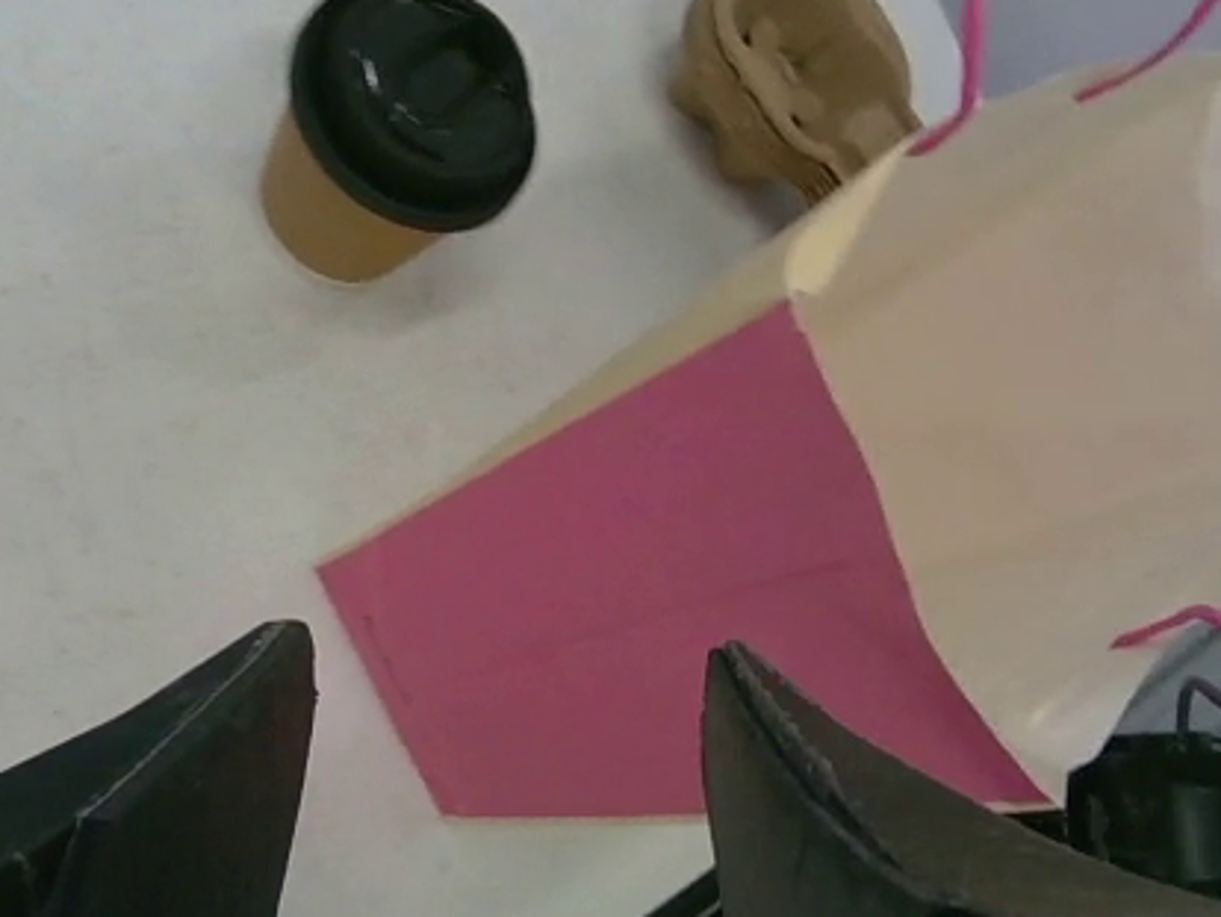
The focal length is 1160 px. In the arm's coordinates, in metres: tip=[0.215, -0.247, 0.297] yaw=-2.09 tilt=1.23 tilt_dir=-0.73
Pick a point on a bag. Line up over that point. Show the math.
Bag: pixel (505, 776)
Spot straight below the gripper: (102, 780)
Offset right in the picture ≈ 0.116 m
Offset up in the picture ≈ 0.003 m
Picture right, in the arm's axes = (cos(yaw), sin(yaw)) = (cos(-2.09), sin(-2.09)) = (-0.496, -0.868)
Picture up, in the arm's axes = (-sin(yaw), cos(yaw)) = (0.868, -0.496)
Move = offset right * picture right + offset up * picture up = 0.116 * (-0.496, -0.868) + 0.003 * (0.868, -0.496) = (-0.055, -0.102) m
Goal = tip + move = (0.215, -0.247) + (-0.055, -0.102) = (0.160, -0.349) m
Distance to move = sqrt((-0.055)^2 + (-0.102)^2) = 0.116 m
Lined up before moving (within 0.02 m)? 0.116 >= 0.02, so no
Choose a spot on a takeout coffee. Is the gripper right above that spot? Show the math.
Takeout coffee: pixel (396, 122)
Spot straight below the gripper: (102, 780)
Offset right in the picture ≈ 0.047 m
Offset up in the picture ≈ 0.200 m
Picture right, in the arm's axes = (cos(yaw), sin(yaw)) = (cos(-2.09), sin(-2.09)) = (-0.496, -0.868)
Picture up, in the arm's axes = (-sin(yaw), cos(yaw)) = (0.868, -0.496)
Move = offset right * picture right + offset up * picture up = 0.047 * (-0.496, -0.868) + 0.200 * (0.868, -0.496) = (0.150, -0.140) m
Goal = tip + move = (0.215, -0.247) + (0.150, -0.140) = (0.365, -0.387) m
Distance to move = sqrt(0.150^2 + (-0.140)^2) = 0.205 m
Lined up (within 0.02 m)? 0.205 >= 0.02, so no
